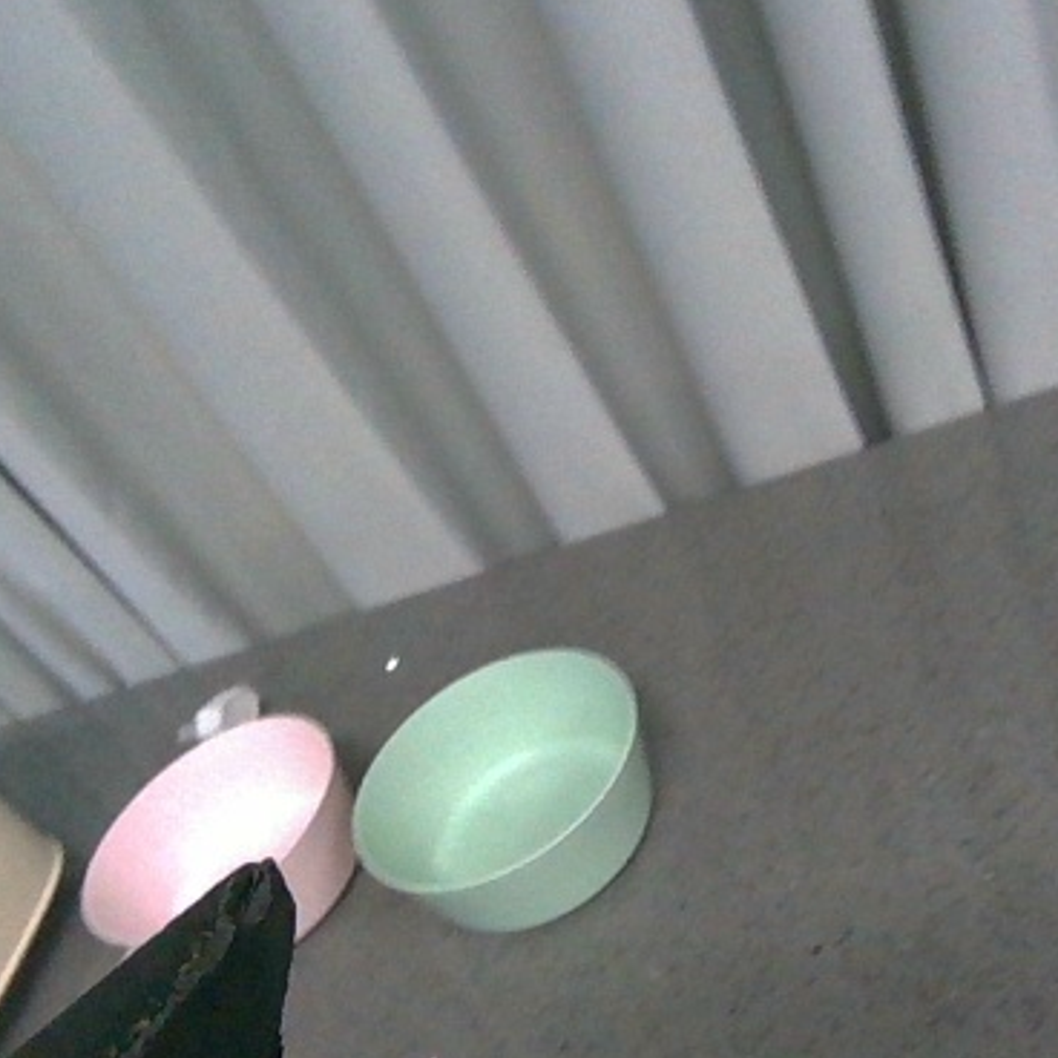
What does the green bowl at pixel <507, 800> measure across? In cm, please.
Somewhere near 11.6 cm.
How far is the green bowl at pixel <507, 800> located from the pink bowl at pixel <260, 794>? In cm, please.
It's about 12.5 cm.
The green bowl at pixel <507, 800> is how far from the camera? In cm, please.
Roughly 47.9 cm from the viewpoint.
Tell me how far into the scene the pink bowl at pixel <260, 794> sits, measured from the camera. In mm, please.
The camera is 522 mm from the pink bowl at pixel <260, 794>.
